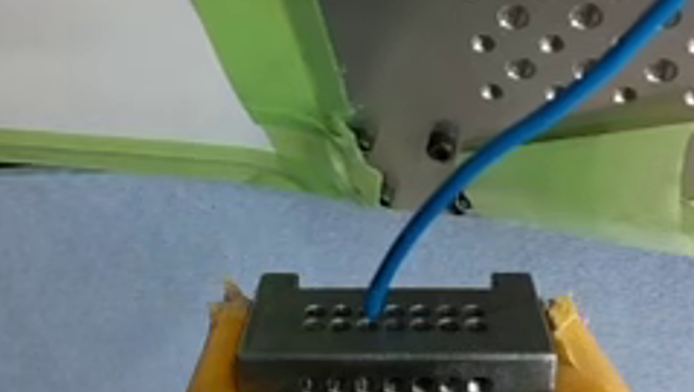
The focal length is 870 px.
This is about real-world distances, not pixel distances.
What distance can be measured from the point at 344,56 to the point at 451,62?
0.119ft

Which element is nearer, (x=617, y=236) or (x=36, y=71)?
(x=617, y=236)

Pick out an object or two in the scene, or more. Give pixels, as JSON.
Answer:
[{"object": "blue cable", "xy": [582, 91]}]

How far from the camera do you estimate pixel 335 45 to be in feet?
0.929

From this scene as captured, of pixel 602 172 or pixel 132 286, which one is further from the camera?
pixel 132 286

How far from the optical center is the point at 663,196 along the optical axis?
0.268 m

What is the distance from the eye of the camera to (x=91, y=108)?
0.361 m

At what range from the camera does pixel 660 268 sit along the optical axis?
381mm

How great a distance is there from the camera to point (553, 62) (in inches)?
10.28

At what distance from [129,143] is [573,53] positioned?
20.0 cm

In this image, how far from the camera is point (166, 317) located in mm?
456

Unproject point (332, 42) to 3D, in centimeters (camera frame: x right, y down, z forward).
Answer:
(-0.5, -5.0, 28.3)

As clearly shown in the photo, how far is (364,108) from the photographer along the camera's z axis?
0.998 ft

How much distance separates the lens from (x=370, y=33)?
0.901 ft

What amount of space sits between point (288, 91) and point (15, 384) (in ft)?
0.994

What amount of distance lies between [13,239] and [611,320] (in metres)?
0.295

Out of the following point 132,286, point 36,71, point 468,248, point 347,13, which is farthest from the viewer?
point 132,286

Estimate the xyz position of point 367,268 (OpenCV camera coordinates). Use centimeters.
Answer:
(1.0, 3.4, 40.9)
